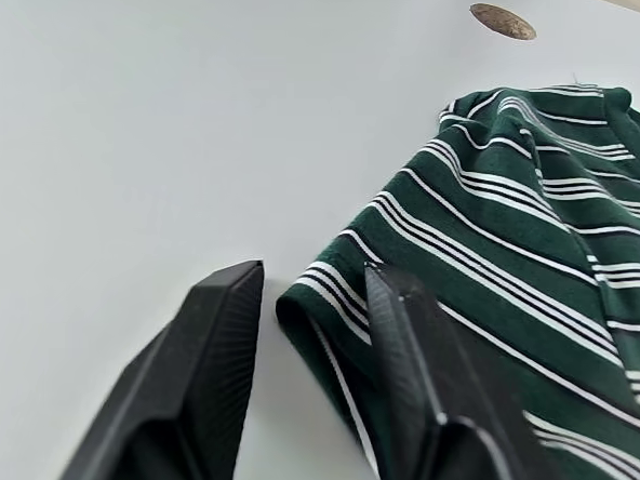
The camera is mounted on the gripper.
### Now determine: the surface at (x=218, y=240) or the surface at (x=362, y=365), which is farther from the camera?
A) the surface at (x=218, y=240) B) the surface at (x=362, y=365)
A

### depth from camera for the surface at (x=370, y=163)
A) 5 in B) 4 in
A

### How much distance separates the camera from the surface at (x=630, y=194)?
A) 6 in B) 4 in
A

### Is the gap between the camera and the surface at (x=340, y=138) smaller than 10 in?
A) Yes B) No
A

